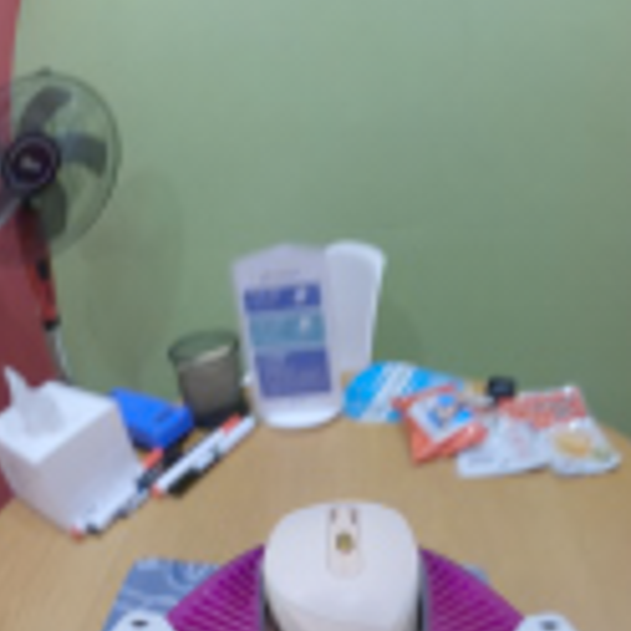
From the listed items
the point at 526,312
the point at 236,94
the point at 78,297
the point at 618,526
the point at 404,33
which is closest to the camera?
the point at 618,526

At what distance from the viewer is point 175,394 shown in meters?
1.478

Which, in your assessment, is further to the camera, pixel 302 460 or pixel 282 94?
pixel 282 94

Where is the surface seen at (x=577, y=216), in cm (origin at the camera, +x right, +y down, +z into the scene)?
(75.8, -32.3, 113.0)

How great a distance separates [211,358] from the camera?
51.7cm

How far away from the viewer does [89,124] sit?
84.4 cm

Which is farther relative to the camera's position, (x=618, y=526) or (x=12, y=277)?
(x=12, y=277)

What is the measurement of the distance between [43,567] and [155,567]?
0.127 meters

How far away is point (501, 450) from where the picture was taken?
42.8 cm

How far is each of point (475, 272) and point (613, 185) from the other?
20.90 inches

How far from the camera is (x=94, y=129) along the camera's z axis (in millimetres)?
856

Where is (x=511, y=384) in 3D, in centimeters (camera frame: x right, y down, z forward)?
(25.5, 8.4, 53.7)

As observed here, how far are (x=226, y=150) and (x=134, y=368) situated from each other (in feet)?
2.600

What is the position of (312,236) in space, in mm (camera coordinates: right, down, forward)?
(-9, -226, 1253)

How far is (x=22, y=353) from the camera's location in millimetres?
1337

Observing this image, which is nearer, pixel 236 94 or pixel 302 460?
pixel 302 460

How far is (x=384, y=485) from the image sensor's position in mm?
410

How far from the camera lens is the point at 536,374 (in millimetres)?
1316

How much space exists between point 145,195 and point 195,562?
1.161 m

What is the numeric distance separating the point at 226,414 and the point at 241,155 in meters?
0.876

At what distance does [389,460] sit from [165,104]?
46.11 inches

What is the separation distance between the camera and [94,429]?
390 millimetres

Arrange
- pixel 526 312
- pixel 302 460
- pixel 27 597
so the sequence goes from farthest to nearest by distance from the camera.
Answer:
1. pixel 526 312
2. pixel 302 460
3. pixel 27 597
